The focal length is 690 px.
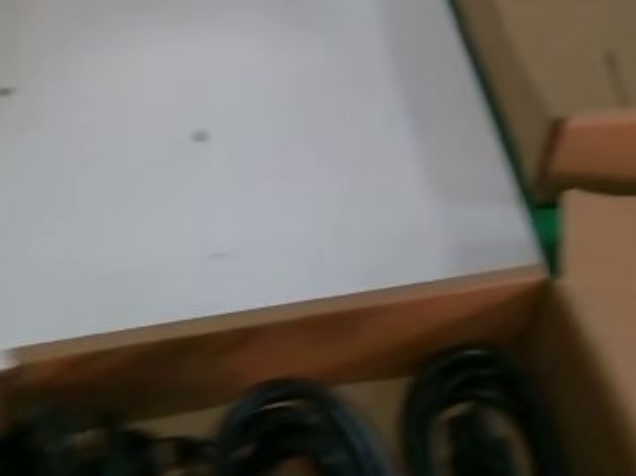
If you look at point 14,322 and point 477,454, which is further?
point 14,322

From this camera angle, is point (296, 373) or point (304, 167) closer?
point (296, 373)

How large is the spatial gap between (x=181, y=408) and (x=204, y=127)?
0.156 metres

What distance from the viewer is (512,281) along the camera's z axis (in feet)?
0.761

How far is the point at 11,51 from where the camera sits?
393 millimetres

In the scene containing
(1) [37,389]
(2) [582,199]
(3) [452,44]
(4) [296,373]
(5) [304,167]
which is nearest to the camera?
(1) [37,389]

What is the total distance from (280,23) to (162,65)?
0.075 metres

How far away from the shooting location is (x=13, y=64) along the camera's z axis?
387mm

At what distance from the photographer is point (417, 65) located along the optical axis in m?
0.382

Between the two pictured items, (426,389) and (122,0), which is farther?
(122,0)

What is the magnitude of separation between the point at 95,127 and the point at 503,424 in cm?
24.4

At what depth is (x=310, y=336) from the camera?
23.3 cm

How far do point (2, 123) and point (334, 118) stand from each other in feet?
0.566

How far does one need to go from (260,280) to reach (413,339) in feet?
0.259

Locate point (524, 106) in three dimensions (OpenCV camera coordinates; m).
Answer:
(0.094, -0.060, 0.311)

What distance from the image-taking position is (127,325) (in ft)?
0.933

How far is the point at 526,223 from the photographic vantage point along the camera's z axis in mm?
313

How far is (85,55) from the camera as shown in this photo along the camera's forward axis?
0.390 meters

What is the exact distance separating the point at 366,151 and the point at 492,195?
0.215 feet

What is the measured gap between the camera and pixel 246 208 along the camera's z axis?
1.052 feet

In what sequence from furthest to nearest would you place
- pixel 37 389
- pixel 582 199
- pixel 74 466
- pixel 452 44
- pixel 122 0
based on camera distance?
1. pixel 122 0
2. pixel 452 44
3. pixel 582 199
4. pixel 37 389
5. pixel 74 466

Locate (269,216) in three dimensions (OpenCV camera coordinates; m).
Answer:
(-0.022, -0.010, 0.318)

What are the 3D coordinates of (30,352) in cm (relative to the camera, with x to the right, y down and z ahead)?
(-9.0, 3.6, 21.8)
